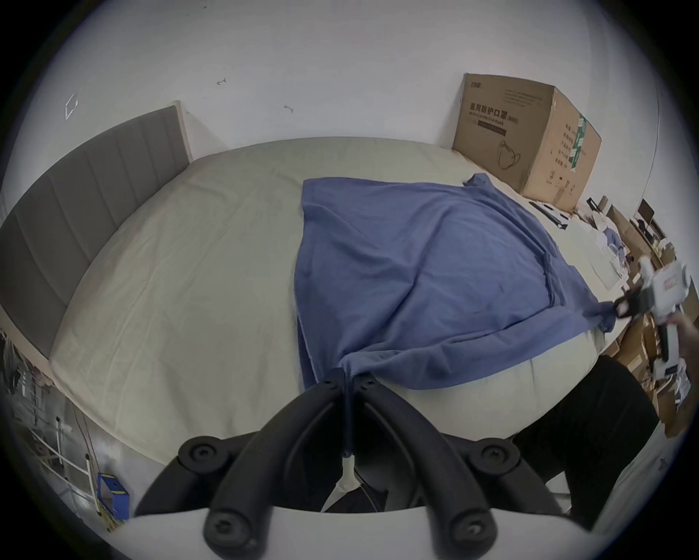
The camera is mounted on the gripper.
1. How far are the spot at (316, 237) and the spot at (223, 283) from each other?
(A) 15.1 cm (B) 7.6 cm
A
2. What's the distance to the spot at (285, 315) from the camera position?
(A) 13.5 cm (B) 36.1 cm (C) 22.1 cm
C
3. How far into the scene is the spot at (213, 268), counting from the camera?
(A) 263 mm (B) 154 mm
A
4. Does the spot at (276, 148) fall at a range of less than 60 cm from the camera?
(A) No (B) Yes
A
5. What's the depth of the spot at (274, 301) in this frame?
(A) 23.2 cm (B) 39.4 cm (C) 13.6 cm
A
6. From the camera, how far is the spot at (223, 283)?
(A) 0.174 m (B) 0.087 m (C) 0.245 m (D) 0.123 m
C
